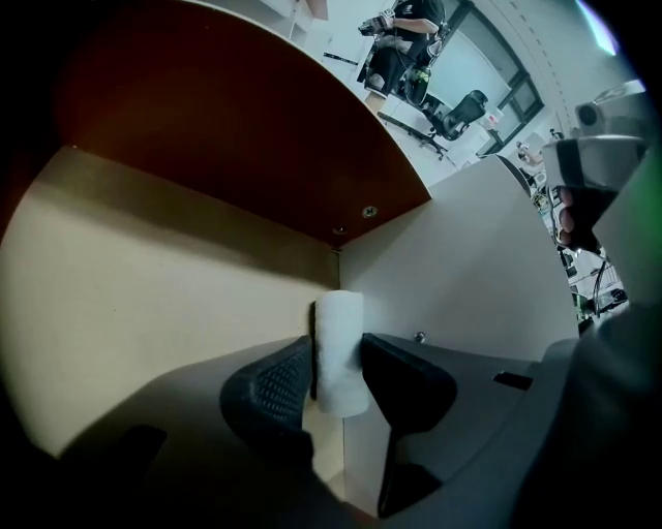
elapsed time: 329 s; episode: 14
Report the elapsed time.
329 s
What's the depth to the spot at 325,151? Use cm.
Roughly 7.1 cm.
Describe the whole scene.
A gripper with two fingers reaches into the corner of an open box or drawer, with a small pale cylinder between its fingertips. The box has a light tan surface, a reddish-brown side and a pale grey side. Beyond it is a bright room with an office chair, a person in dark clothing and some equipment.
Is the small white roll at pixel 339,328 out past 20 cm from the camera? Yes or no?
No.
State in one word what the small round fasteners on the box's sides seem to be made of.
Metal
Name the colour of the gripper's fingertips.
Black
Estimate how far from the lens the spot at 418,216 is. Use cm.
Roughly 10.3 cm.
